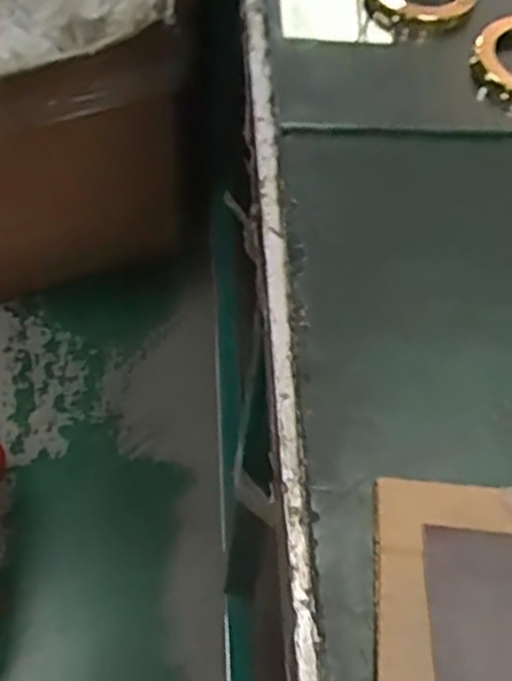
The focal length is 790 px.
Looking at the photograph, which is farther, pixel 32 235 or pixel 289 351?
pixel 32 235

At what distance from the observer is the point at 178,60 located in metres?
1.09

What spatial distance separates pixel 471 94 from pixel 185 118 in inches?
23.43

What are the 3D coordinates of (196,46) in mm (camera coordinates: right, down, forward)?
(-76, -374, 1096)

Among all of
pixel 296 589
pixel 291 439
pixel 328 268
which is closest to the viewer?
pixel 296 589

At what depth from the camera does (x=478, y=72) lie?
21.89 inches

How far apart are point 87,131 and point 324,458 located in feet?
2.62

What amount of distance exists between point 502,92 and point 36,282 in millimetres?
883

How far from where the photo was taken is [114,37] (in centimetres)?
106.3

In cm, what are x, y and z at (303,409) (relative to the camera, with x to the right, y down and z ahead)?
(2.4, 3.6, 40.0)

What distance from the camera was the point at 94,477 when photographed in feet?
3.84

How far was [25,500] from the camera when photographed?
44.90 inches

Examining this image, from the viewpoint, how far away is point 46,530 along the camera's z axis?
1.12 m

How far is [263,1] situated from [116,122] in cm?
54.6

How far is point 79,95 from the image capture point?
103.8 cm

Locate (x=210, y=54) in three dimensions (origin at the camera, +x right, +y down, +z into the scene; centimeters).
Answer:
(-5.8, -36.6, 110.0)

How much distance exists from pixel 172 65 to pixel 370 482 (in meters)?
0.85

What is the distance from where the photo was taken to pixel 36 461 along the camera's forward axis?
1177mm

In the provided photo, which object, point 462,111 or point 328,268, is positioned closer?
point 328,268

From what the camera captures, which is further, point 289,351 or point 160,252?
point 160,252

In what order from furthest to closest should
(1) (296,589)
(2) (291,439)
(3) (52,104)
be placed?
1. (3) (52,104)
2. (2) (291,439)
3. (1) (296,589)

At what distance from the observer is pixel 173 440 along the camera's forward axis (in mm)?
1199

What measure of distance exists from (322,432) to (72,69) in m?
0.76
